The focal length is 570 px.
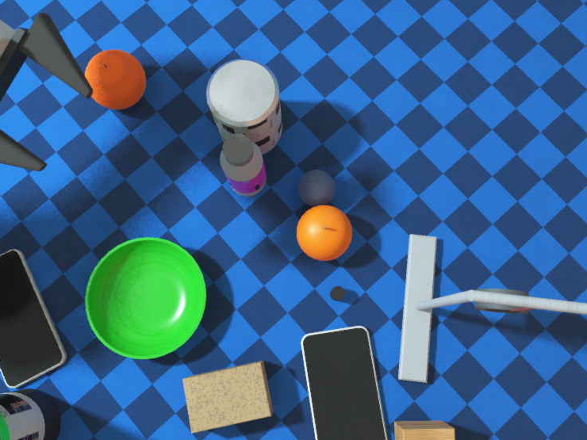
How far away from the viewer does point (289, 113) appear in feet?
2.250

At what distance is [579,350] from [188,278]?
1.441ft

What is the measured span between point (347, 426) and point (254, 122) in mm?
334

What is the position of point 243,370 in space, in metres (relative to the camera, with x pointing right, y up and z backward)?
(-0.051, -0.155, -0.589)

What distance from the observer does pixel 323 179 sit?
62.8cm

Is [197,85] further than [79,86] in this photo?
Yes

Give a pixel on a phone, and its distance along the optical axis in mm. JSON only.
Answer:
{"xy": [16, 319], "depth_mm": 634}

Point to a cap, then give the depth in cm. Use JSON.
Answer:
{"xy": [337, 293], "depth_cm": 62.5}

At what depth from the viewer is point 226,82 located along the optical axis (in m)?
0.576

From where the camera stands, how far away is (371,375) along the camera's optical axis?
0.619 meters

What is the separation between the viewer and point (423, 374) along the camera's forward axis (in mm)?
615

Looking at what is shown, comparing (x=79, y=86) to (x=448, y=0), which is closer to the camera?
(x=79, y=86)

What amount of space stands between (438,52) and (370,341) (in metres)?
0.358

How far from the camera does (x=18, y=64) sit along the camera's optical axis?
1.340 ft

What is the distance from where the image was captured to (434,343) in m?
0.633

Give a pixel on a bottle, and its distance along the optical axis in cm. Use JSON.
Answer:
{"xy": [243, 165], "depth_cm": 57.0}

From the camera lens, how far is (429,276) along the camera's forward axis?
2.083ft

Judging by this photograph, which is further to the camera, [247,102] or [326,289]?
[326,289]

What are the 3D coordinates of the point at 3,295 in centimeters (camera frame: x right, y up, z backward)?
(-32.4, -8.4, -63.9)

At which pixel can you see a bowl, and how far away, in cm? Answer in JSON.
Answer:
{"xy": [145, 298], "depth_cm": 64.1}

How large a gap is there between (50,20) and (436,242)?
444 mm
